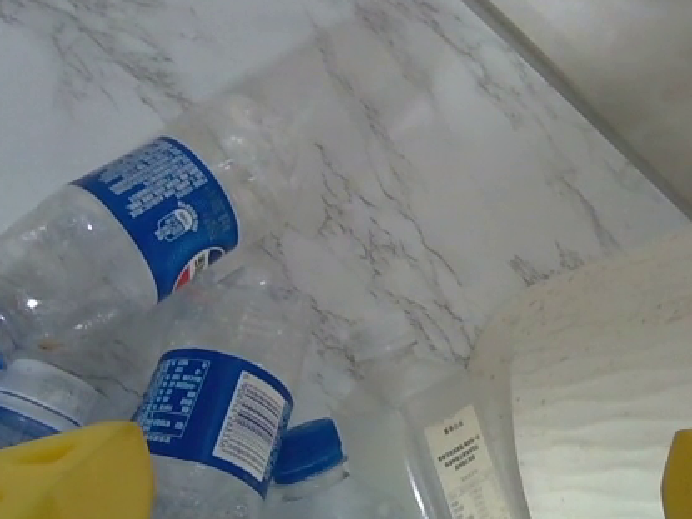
With y pointing up, when moving the mouse from the blue-labelled bottle seen at column 127, row 232 to the white cap seen at column 34, row 391, is the vertical offset positive or negative? negative
With the white cap seen at column 34, row 391 in the right hand and the blue-labelled bottle seen at column 127, row 232 in the left, each pinched across its width, which hand has the smaller gap between its fingers, right arm or left arm? right arm
Scanning this photo from bottom to top, which do you reach first, the blue-labelled bottle seen at column 127, row 232 or the white cap seen at column 34, row 391? the white cap
Which half of the photo would a careless crop have to discard to lose the blue-labelled bottle seen at column 127, row 232, left or right? left
Suppose a life-size photo of the blue-labelled bottle seen at column 127, row 232 is scaled to the real-world size of the white cap seen at column 34, row 391. Does it get reduced? yes
